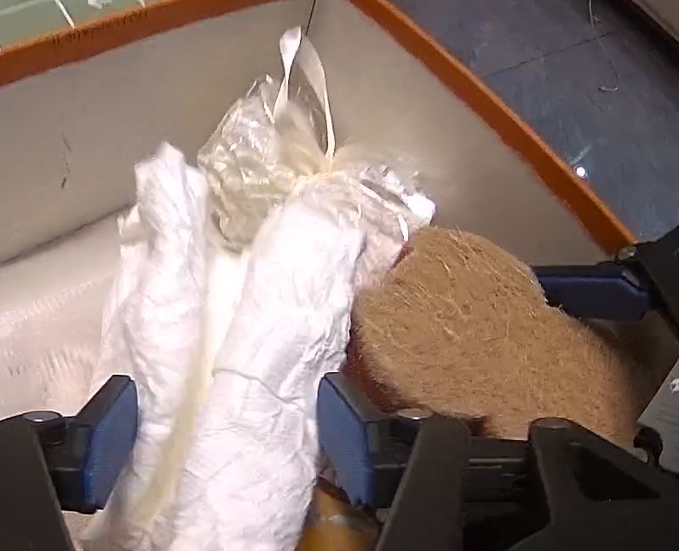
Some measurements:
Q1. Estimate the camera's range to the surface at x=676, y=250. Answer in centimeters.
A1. 16.9 centimeters

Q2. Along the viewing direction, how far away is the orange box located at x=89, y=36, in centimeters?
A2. 19.3 centimeters

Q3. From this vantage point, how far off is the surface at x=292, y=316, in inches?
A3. 5.9 inches

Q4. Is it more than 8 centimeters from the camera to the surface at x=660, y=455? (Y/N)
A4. Y

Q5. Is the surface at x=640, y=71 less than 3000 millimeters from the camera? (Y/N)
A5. Y

